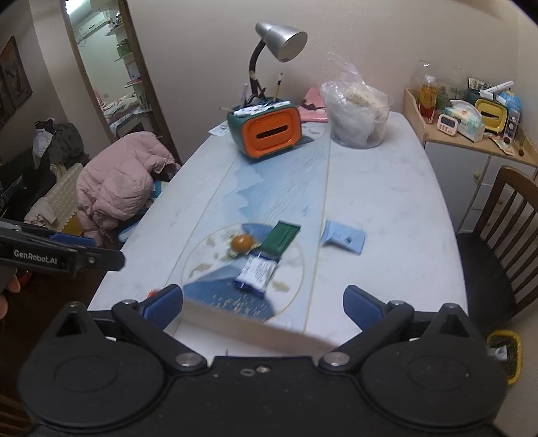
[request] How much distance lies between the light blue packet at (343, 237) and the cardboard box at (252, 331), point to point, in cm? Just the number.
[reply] 26.1
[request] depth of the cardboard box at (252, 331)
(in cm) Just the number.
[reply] 32.3
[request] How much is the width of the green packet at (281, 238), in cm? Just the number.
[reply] 5.1
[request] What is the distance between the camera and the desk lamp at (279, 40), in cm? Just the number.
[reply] 62.7
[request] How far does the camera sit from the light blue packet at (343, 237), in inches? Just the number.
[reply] 18.7
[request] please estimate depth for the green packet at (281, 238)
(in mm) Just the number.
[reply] 509
